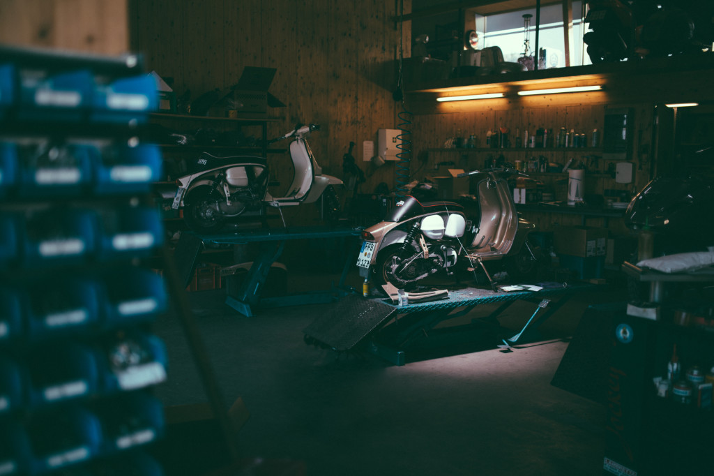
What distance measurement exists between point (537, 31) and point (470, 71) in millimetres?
1227

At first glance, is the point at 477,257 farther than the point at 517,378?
Yes

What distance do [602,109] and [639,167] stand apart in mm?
889

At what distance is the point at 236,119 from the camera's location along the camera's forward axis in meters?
6.86

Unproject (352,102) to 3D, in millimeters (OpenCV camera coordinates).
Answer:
(-67, -2018, 8859)

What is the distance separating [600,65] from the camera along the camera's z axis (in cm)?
694

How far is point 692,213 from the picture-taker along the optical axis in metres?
4.52

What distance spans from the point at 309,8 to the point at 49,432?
25.2 ft

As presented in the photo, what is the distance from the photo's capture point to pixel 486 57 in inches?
329

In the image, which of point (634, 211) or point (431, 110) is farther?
point (431, 110)

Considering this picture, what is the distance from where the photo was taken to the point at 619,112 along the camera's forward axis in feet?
23.7

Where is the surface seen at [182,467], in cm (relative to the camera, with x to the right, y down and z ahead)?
(-62, 81, 211)

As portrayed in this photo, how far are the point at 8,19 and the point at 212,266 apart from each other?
523 cm

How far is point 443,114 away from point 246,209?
171 inches

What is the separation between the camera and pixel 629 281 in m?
3.83

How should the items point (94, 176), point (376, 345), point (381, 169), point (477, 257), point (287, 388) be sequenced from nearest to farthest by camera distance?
1. point (94, 176)
2. point (287, 388)
3. point (376, 345)
4. point (477, 257)
5. point (381, 169)

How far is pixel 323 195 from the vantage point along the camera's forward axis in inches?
285

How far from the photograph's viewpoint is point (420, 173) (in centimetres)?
954

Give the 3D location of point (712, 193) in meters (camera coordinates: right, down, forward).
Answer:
(2.73, -0.34, 4.56)

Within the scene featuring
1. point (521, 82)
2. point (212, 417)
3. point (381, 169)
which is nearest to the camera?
point (212, 417)

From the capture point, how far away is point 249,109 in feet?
22.9

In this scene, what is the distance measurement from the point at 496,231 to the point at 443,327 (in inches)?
47.8

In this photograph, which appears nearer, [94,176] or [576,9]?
[94,176]
